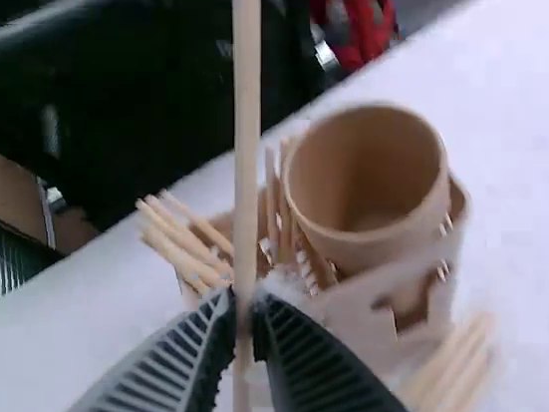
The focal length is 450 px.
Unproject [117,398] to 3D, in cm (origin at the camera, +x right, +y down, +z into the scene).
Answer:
(-3.1, 3.8, 8.6)

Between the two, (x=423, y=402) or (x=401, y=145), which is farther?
(x=423, y=402)

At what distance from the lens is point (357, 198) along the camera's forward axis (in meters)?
0.277

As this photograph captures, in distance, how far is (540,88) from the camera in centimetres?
41.8

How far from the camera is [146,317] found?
15.69 inches

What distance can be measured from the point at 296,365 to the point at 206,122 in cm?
55.0

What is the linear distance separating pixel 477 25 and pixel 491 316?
31.3cm

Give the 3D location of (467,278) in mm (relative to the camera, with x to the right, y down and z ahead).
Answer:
(146, 55, 344)

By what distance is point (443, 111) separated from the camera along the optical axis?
43.5 centimetres

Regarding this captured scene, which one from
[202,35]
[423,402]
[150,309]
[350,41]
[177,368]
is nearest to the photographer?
[177,368]

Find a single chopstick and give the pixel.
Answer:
(244, 126)

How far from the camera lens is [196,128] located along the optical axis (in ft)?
2.046

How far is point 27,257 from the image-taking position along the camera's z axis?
1.166 m

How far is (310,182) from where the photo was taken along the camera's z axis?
9.75 inches

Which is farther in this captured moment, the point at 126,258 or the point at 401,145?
the point at 126,258

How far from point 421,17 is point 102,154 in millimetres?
1396

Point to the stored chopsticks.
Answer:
(183, 246)

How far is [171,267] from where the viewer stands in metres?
0.421
